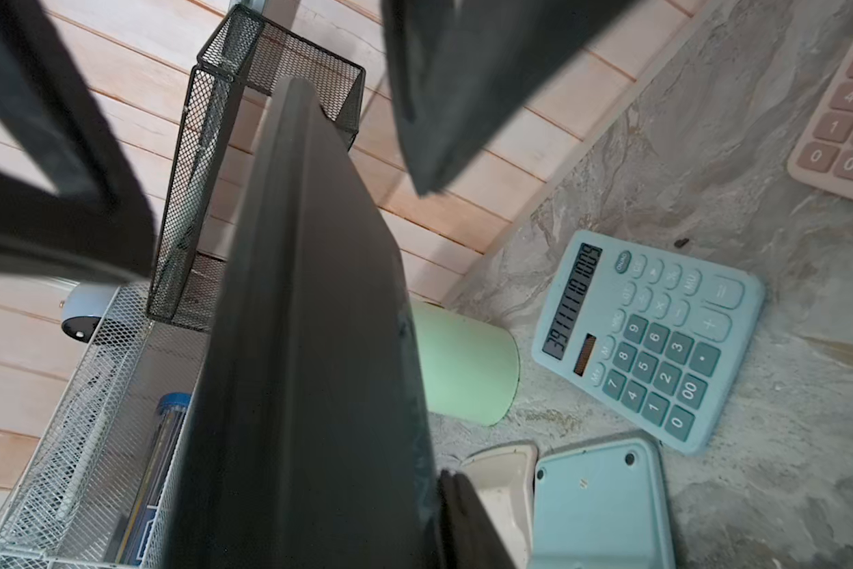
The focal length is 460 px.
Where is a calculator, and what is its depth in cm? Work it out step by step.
Pixel: (648, 316)
Edges: (548, 293), (737, 372)
Apparent span = √((737 − 548)² + (372 − 293)²) = 205 px
Physical span ≈ 14.7 cm
Depth = focal length × physical span / apparent span = 460 × 14.7 / 205 = 33.0 cm
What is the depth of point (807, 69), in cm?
30.2
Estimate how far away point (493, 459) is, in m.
0.459
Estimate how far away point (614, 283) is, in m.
0.366
